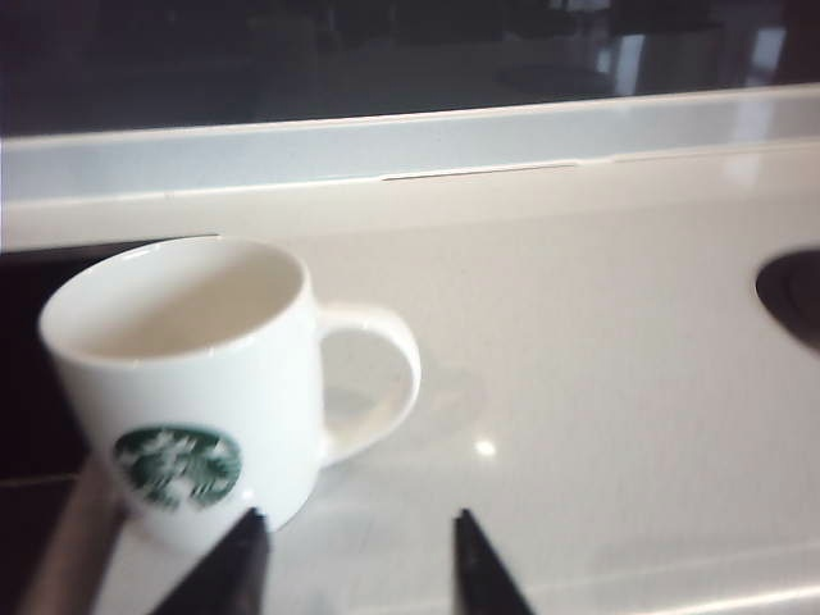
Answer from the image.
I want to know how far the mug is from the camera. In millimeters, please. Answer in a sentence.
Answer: The camera sees the mug at a depth of 167 mm.
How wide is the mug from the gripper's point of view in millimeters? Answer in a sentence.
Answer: The real-world width of the mug is close to 93 mm.
